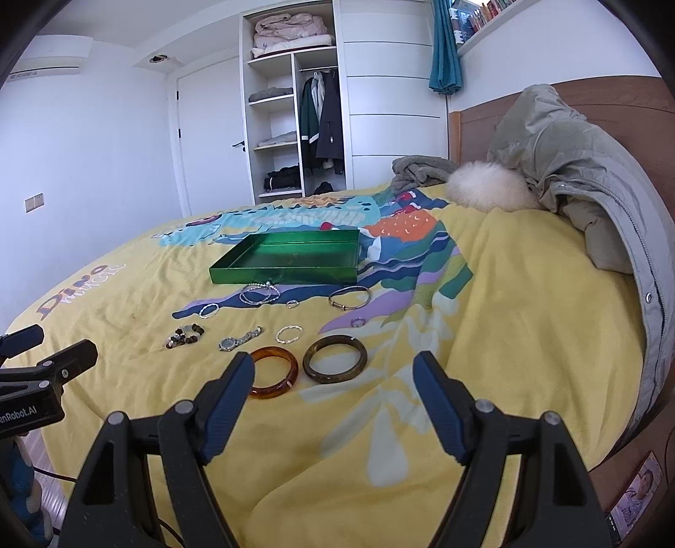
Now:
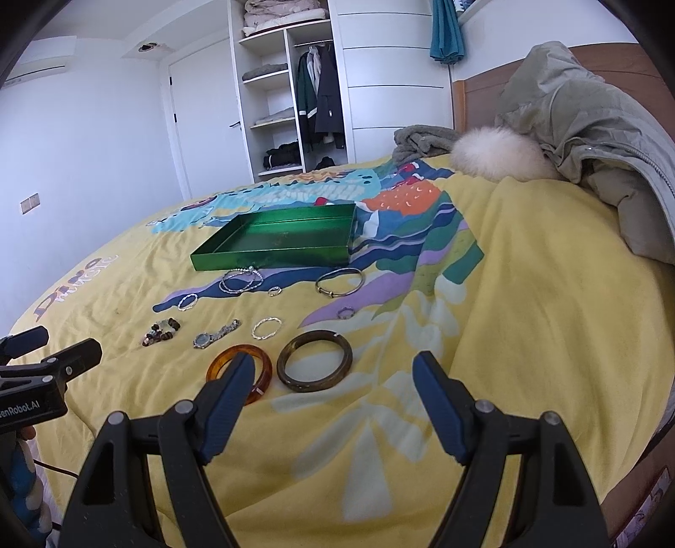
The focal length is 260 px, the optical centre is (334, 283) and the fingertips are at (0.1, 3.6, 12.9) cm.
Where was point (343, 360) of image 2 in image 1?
[359, 359]
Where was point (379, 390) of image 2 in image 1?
[390, 380]
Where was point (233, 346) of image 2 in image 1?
[260, 348]
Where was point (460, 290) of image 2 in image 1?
[453, 303]
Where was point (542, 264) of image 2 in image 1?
[521, 282]
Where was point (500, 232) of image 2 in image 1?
[487, 257]
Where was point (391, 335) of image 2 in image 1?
[397, 339]
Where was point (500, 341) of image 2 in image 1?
[487, 342]
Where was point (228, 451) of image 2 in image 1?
[257, 440]
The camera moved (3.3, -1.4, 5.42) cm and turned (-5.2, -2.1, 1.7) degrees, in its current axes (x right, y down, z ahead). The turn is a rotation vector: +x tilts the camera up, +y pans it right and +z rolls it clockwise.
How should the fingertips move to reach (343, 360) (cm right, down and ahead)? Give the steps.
Same point in image 1: (359, 359)
Lens distortion: small
Without the rotation = (359, 359) rotated by (5.2, 2.1, -1.7) degrees = (370, 333)
Disparity in x = 370 - 343 = 27 px
Pixels from centre = 370 - 334 = 36 px
Depth = (focal length * move right - pixels from centre * move ahead) / disparity = (260 * 3.3 - 36 * 5.42) / 27 = (858 - 195.12) / 27 = 662.88 / 27 = 24.6 cm
Right of the camera ~ 0.9 cm
Down from the camera ~ 7.5 cm
Offset = (right, down, depth) - fingertips = (0.9, 7.5, 24.6) - (0.1, 3.6, 12.9) = (0.8, 3.9, 11.7) cm
Would the fingertips close on that exact spot? no
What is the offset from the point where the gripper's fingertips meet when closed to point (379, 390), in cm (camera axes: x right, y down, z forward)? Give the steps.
Same point in image 1: (390, 380)
Lens distortion: small
Without the rotation = (390, 380) rotated by (5.2, 2.1, -1.7) degrees = (401, 353)
Disparity in y = 353 - 390 = -37 px
Pixels from centre = 353 - 283 = 70 px
Depth = (focal length * move down - pixels from centre * move ahead) / disparity = (260 * (-1.4) - 70 * 5.42) / (-37) = (-364 - 379.4) / (-37) = -743.4 / (-37) = 20.1 cm
Right of the camera ~ 3.7 cm
Down from the camera ~ 8.9 cm
Offset = (right, down, depth) - fingertips = (3.7, 8.9, 20.1) - (0.1, 3.6, 12.9) = (3.6, 5.3, 7.2) cm
Would the fingertips close on that exact spot? no
